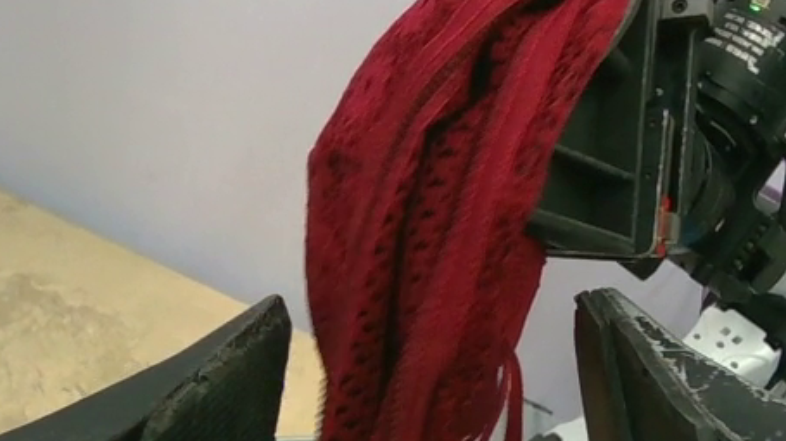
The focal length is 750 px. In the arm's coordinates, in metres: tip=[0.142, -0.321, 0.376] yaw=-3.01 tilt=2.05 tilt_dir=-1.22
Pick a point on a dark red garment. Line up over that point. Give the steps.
Dark red garment: at (432, 151)
Where the gripper would land: (443, 305)
Error right in the image ≈ -0.014 m
Error up in the image ≈ -0.017 m (measured parallel to the ground, though from here the point appears above the landing spot)
Image right, in the arm's axes = (cos(yaw), sin(yaw)) = (cos(-3.01), sin(-3.01)) = (-0.991, -0.131)
Image up, in the arm's axes = (-sin(yaw), cos(yaw)) = (0.131, -0.991)
Move = error right × image right + error up × image up = -0.014 × (-0.991, -0.131) + (-0.017) × (0.131, -0.991) = (0.012, 0.019) m
New position = tip + move = (0.142, -0.321) + (0.012, 0.019) = (0.154, -0.302) m
Length of the move = √(0.012² + 0.019²) = 0.022 m
Lined up before the move (within 0.02 m)? 0.022 ≥ 0.02, so no
